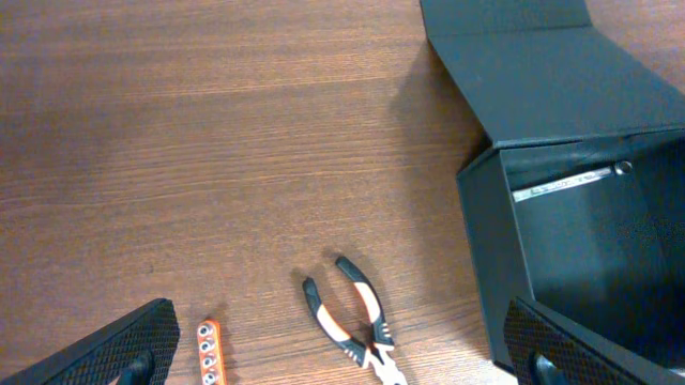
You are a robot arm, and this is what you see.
Input: How far is the lid near (558, 89) beyond where the jaws currently end, along the gripper axis?
Output: 26.9 centimeters ahead.
Input: Tell the distance of the fingers tips to the orange-and-black pliers near (367, 354).
Output: 22.8 centimeters.
Input: how much sideways and how much vertical for the gripper to target the orange socket rail near (208, 329)
Output: The offset is 11.5 centimeters left and 16.3 centimeters down.
Input: Side of the lid near (558, 89) with respect to the end effector: left or right?
Output: Should be right.
